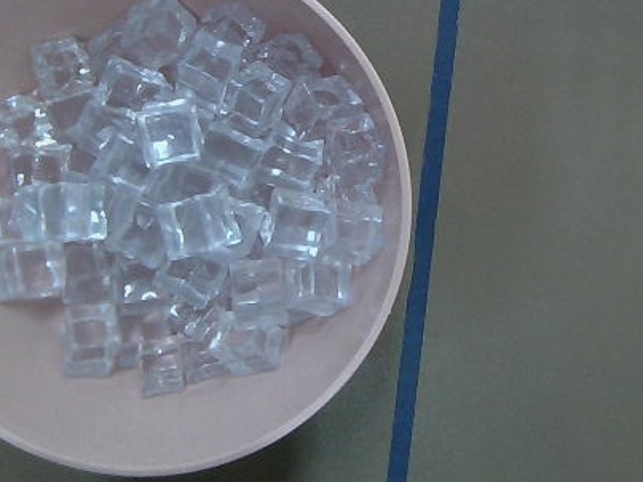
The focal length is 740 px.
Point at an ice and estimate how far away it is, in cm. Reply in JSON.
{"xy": [64, 72], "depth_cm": 32.3}
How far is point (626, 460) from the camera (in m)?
0.376
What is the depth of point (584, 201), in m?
0.373
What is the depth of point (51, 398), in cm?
30.3
